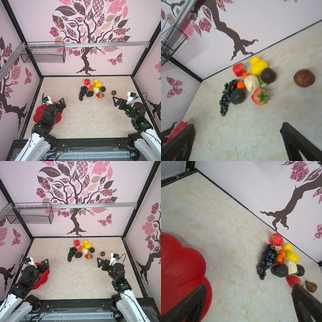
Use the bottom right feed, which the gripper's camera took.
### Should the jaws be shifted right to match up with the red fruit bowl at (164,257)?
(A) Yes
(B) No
(B)

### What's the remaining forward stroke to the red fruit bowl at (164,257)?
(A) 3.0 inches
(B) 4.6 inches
(B)

